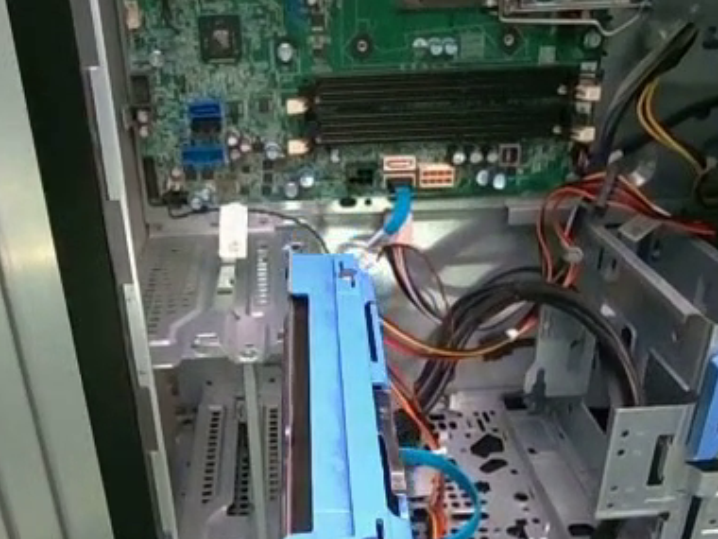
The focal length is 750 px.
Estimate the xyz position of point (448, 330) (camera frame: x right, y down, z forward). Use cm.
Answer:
(5.0, 3.5, 42.4)

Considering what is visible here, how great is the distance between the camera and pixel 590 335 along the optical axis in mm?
428

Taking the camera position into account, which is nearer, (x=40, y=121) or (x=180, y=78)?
(x=40, y=121)

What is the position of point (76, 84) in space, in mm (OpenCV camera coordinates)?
(-90, -59, 236)

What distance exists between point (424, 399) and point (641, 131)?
0.19 m

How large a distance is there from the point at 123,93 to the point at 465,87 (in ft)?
0.57

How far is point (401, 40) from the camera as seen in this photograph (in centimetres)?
39.6

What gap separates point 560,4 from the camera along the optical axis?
0.38 metres

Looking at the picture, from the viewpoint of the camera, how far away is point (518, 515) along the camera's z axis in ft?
1.33

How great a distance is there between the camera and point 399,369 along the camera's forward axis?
1.418 feet

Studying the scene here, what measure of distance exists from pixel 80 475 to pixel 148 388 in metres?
0.27

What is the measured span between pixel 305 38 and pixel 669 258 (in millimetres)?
235

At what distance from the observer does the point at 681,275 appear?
0.42 m

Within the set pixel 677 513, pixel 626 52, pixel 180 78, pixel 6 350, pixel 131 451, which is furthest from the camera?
pixel 6 350

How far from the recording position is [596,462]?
0.43 metres

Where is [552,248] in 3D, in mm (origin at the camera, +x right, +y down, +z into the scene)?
(110, -11, 442)

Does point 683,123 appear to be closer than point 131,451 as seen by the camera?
No

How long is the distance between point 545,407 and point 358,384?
0.35 metres

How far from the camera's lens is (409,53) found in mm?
399

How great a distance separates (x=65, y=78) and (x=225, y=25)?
0.16m

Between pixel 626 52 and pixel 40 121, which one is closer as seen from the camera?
pixel 40 121

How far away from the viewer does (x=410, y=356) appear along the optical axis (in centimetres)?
43.5

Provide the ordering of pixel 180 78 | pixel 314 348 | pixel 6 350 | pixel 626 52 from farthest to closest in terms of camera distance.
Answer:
pixel 6 350 > pixel 626 52 > pixel 180 78 > pixel 314 348
